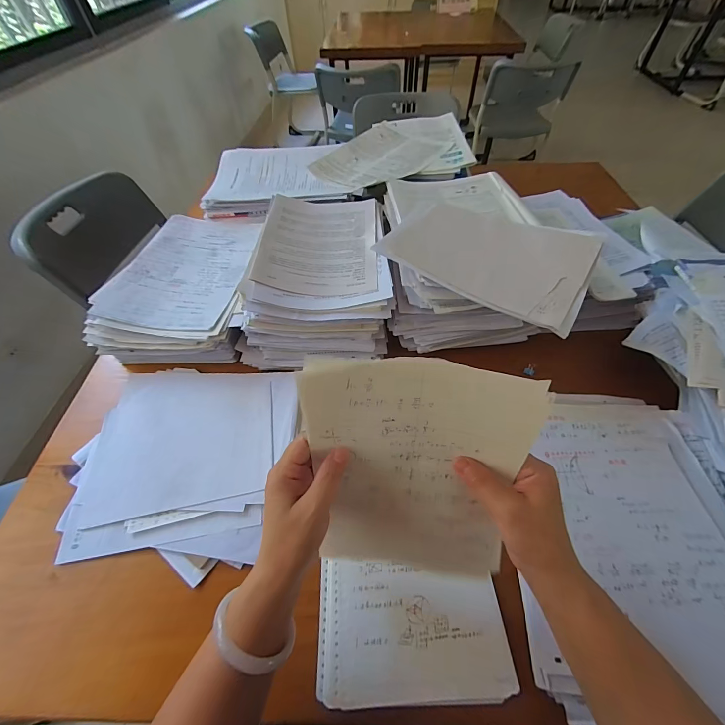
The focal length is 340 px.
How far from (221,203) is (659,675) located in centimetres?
89.6

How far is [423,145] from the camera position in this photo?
832 mm

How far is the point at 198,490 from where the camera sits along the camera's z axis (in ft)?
1.557

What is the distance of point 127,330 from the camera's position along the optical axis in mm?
543

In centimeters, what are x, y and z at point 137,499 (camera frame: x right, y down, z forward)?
(-30.7, 18.7, 45.8)

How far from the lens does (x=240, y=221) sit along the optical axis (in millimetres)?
713

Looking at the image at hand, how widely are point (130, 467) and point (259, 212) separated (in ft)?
1.765

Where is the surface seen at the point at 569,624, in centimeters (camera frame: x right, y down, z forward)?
(16.4, 20.7, 26.5)

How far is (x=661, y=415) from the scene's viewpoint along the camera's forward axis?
480 millimetres

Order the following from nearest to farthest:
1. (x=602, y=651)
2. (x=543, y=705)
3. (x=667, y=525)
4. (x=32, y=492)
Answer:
(x=602, y=651) < (x=543, y=705) < (x=667, y=525) < (x=32, y=492)

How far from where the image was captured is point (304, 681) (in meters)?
0.353

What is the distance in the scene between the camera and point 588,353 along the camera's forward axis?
61.6cm

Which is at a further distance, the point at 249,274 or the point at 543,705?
the point at 249,274

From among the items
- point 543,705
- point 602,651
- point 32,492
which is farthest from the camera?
point 32,492

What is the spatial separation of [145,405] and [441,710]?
0.544 meters

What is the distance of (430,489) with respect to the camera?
32.5 cm

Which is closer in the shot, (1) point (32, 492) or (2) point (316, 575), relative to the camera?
(2) point (316, 575)

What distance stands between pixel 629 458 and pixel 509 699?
1.004 ft

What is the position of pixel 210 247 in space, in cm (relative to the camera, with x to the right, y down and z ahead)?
(-30.2, -22.9, 66.6)

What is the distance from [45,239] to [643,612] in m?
1.483

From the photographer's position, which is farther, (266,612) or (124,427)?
(124,427)

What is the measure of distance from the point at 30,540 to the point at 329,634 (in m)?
0.405

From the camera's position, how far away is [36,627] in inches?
15.36
